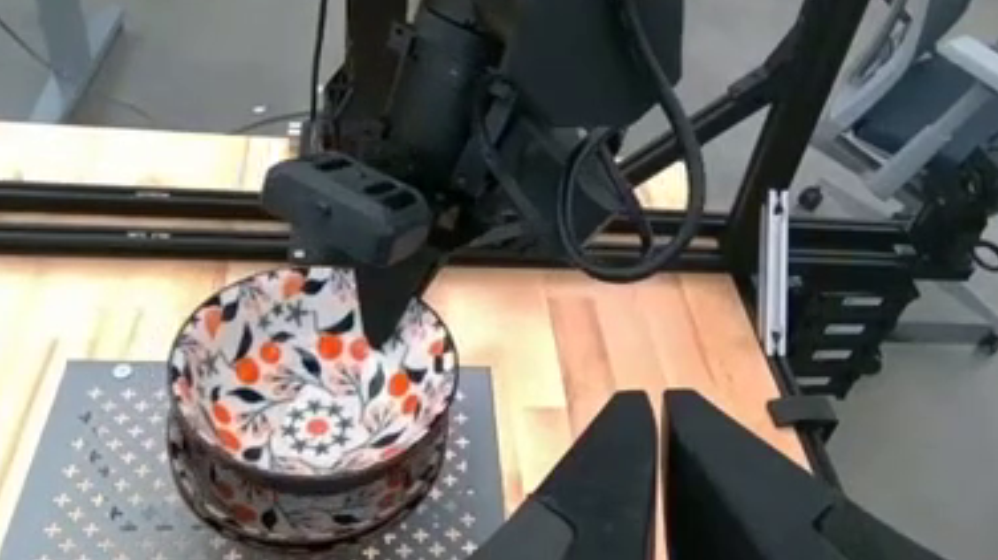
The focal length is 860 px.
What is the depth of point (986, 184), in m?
0.838
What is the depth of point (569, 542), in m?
0.067
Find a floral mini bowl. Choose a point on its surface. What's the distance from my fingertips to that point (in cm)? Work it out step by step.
Where the fingertips would meet: at (662, 437), depth ≈ 11.0 cm
Floral mini bowl: at (306, 423), depth ≈ 42.8 cm
Ahead = object depth - fingertip depth = 42.8 - 11.0 = 31.8 cm
Right of the fingertips ≈ -14.8 cm
Down from the fingertips ≈ 4.9 cm
Straight-line distance = √(ahead² + right² + down²) = √(31.8² + (-14.8)² + 4.9²) = 35.4 cm
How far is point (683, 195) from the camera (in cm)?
95.5
